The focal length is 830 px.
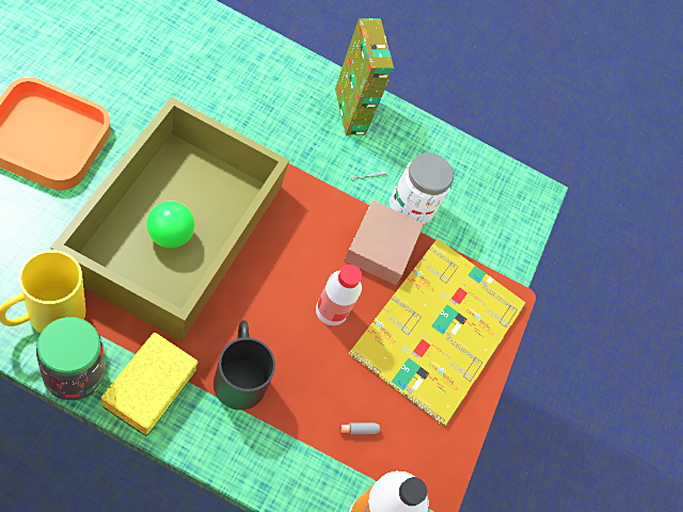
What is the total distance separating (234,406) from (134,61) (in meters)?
0.598

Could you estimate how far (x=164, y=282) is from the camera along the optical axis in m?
1.168

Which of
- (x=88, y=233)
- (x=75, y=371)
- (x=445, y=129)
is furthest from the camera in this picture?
(x=445, y=129)

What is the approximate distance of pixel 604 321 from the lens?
7.462 feet

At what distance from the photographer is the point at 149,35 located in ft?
4.488

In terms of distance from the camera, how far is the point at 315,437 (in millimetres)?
1116

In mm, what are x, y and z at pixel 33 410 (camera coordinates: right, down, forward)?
(-680, 340, 1828)

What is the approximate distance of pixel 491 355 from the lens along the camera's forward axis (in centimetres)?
122.4

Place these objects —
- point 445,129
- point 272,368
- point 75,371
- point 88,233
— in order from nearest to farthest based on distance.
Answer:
point 75,371
point 272,368
point 88,233
point 445,129

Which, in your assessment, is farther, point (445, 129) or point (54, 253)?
point (445, 129)

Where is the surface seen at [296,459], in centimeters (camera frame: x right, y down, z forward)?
(-6.0, 26.9, 109.7)

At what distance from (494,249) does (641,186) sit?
140.0cm

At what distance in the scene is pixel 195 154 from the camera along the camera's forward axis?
50.30 inches

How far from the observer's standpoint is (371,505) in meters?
0.971

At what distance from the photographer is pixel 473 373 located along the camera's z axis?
1.203m

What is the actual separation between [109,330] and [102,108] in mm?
351

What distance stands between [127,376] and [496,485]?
1200 millimetres

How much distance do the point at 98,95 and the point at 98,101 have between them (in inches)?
0.49

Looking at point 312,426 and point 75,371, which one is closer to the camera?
point 75,371

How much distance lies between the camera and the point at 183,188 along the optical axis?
4.083ft

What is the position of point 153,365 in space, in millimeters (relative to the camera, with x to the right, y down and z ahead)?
(-244, 142, 1072)

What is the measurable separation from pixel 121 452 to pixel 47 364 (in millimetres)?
915
